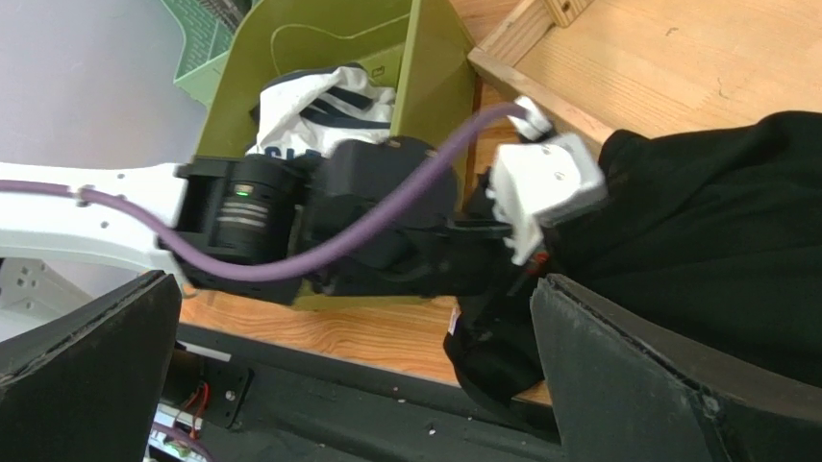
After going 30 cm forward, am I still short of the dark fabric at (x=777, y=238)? No.
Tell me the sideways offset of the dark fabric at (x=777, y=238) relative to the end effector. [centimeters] right: 28.0
